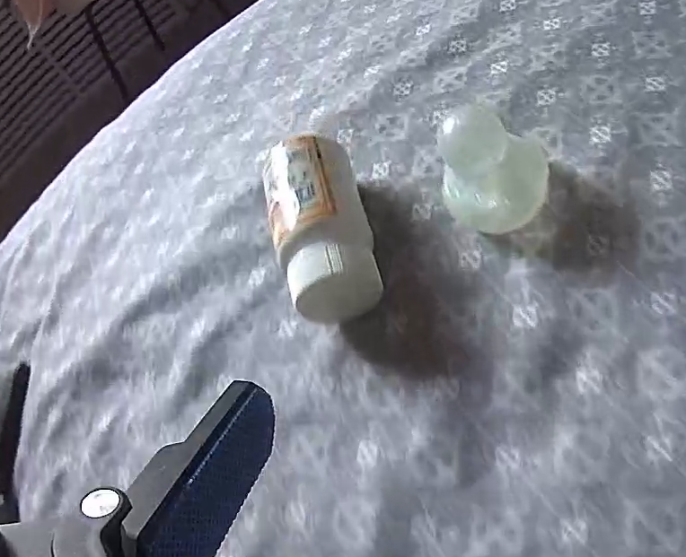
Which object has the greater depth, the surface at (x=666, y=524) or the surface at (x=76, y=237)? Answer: The surface at (x=76, y=237).
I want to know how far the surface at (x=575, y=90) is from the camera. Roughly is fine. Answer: 230 millimetres.
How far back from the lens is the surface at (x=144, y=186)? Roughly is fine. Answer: 371 millimetres.
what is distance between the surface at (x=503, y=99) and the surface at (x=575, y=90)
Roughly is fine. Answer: 35 millimetres.
